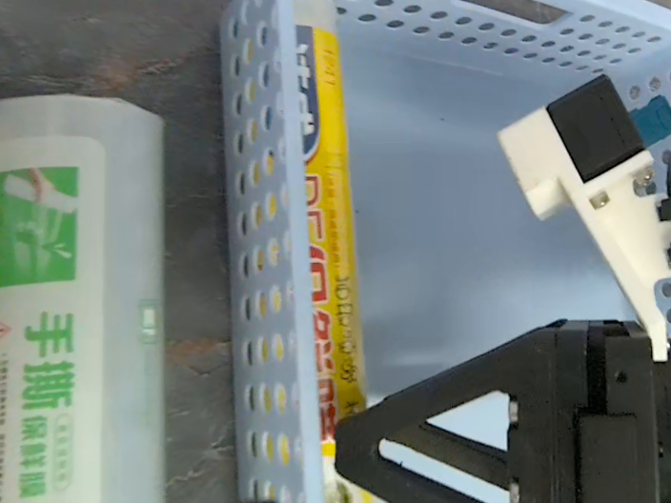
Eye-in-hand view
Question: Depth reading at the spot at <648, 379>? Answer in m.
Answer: Roughly 0.171 meters from the viewpoint.

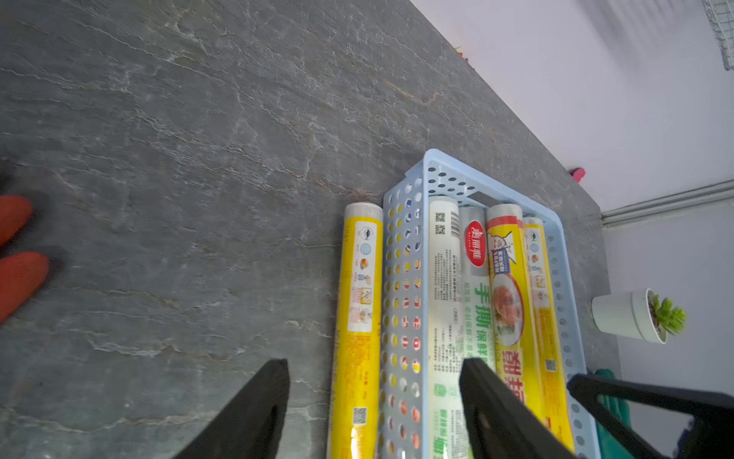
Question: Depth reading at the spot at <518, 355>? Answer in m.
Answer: Roughly 0.252 meters from the viewpoint.

